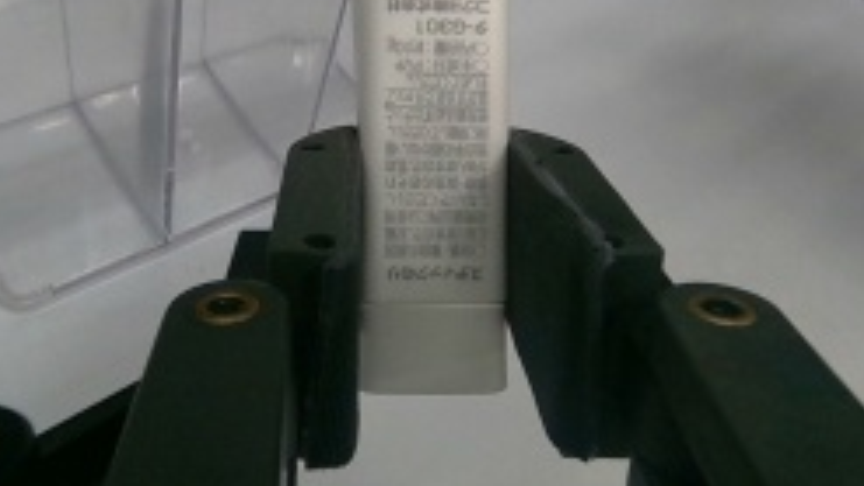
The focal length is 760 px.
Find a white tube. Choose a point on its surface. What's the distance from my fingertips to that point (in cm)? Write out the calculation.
Where the fingertips would meet: pixel (445, 202), depth ~ 11.2 cm
White tube: pixel (432, 85), depth ~ 9.1 cm
Forward = object depth - fingertip depth = 9.1 - 11.2 = -2.1 cm
Right of the fingertips ~ -0.3 cm
Down from the fingertips ~ -1.4 cm
Total distance = sqrt(forward**2 + right**2 + down**2) = sqrt((-2.1)**2 + (-0.3)**2 + (-1.4)**2) = 2.5 cm
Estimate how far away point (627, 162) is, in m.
0.27
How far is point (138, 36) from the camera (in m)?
0.14
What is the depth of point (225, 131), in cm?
17.6
